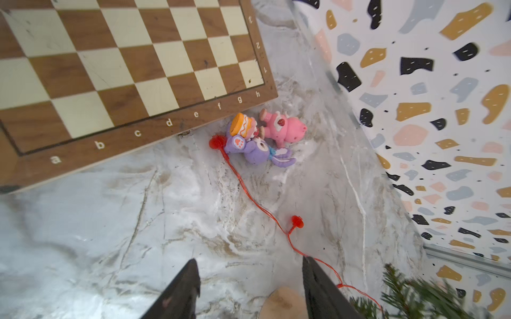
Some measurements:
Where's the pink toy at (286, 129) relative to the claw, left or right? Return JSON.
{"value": "right"}
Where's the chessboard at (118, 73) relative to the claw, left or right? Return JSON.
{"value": "left"}
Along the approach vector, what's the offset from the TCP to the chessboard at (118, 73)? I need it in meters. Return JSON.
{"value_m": 0.092}
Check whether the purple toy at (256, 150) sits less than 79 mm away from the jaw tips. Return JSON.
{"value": false}
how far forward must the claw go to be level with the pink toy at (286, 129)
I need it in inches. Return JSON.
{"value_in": 6.5}
